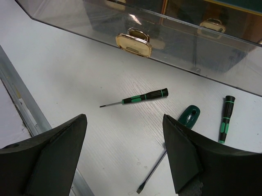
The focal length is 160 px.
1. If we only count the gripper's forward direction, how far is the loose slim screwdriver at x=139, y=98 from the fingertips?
0.134 metres
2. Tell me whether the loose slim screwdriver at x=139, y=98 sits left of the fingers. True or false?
false
